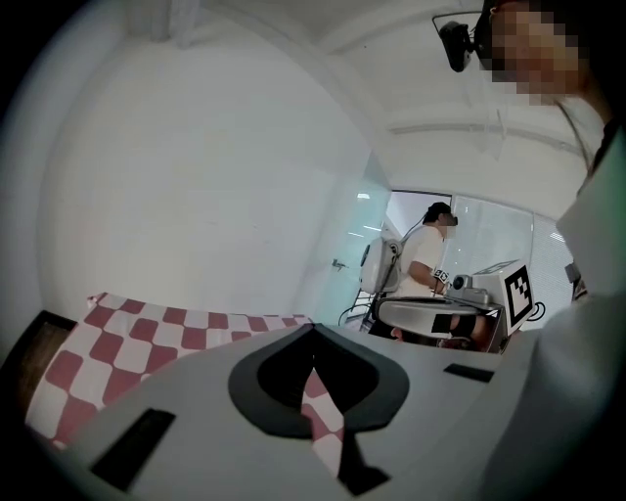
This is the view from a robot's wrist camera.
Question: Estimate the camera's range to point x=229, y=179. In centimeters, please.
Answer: 81.6 centimeters

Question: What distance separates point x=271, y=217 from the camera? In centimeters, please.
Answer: 107.7 centimeters

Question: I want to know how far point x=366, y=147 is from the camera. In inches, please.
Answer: 59.2 inches

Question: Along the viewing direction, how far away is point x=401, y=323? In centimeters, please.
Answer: 12.7 centimeters

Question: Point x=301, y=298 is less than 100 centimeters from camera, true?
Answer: nope

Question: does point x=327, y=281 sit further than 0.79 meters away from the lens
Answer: yep

